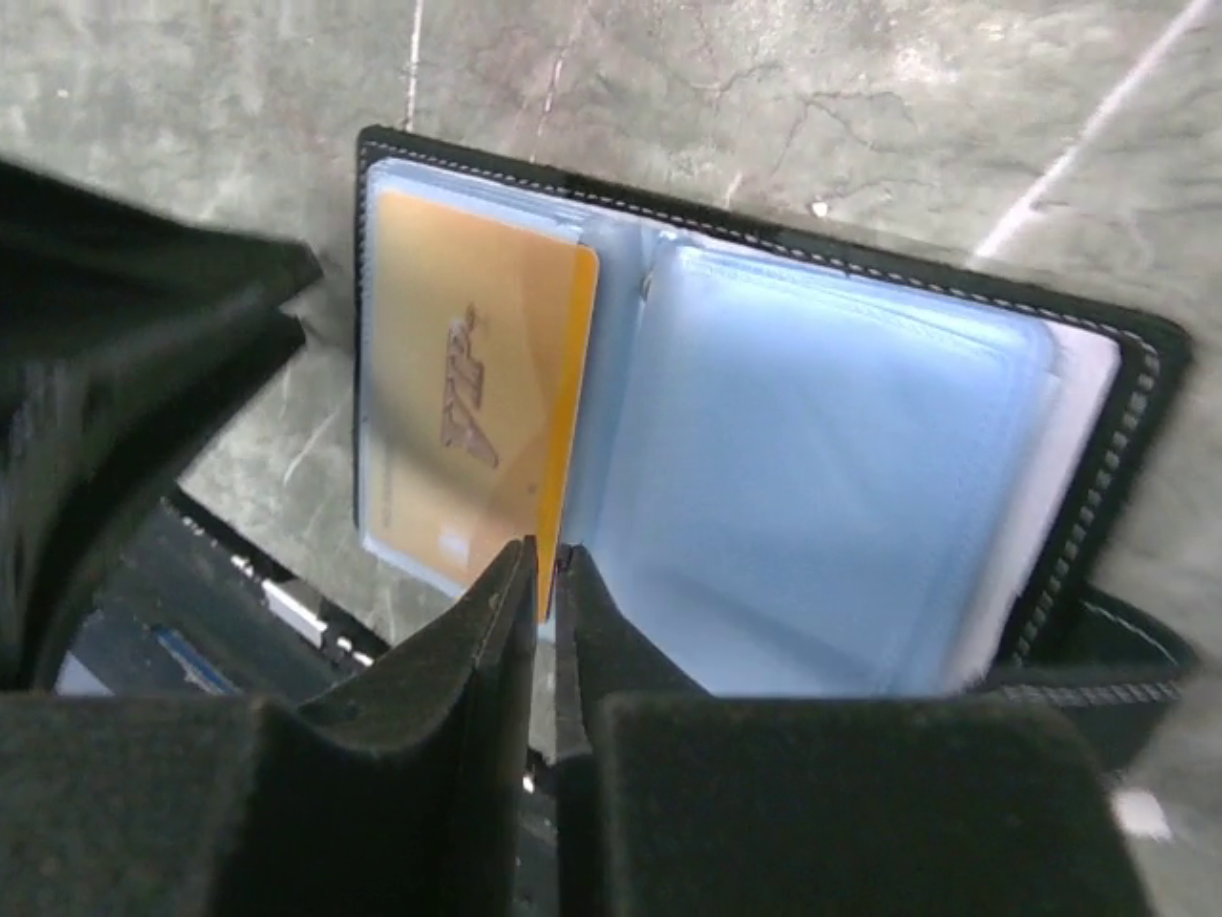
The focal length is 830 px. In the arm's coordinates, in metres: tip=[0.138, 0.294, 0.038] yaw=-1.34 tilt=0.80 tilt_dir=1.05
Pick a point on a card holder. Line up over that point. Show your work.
Card holder: at (934, 491)
Going straight down, the gripper lands at: (615, 517)
Error right in the image: about 0.059 m
Error up in the image: about 0.020 m
Image right, in the arm's axes = (cos(yaw), sin(yaw)) = (cos(-1.34), sin(-1.34)) = (0.229, -0.973)
Image up, in the arm's axes = (-sin(yaw), cos(yaw)) = (0.973, 0.229)
Move = error right * image right + error up * image up = 0.059 * (0.229, -0.973) + 0.020 * (0.973, 0.229) = (0.033, -0.053) m
New position = tip + move = (0.138, 0.294) + (0.033, -0.053) = (0.171, 0.241) m
Length of the move = sqrt(0.033^2 + (-0.053)^2) = 0.062 m
Lined up already (within 0.02 m)? 0.062 >= 0.02, so no
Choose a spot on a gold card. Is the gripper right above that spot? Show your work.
Gold card: at (480, 306)
Going straight down, the gripper lands at: (615, 517)
Error right in the image: about -0.030 m
Error up in the image: about 0.039 m
Image right, in the arm's axes = (cos(yaw), sin(yaw)) = (cos(-1.34), sin(-1.34)) = (0.229, -0.973)
Image up, in the arm's axes = (-sin(yaw), cos(yaw)) = (0.973, 0.229)
Move = error right * image right + error up * image up = -0.030 * (0.229, -0.973) + 0.039 * (0.973, 0.229) = (0.031, 0.038) m
New position = tip + move = (0.138, 0.294) + (0.031, 0.038) = (0.169, 0.332) m
Length of the move = sqrt(0.031^2 + 0.038^2) = 0.049 m
Lined up (within 0.02 m)? 0.049 >= 0.02, so no
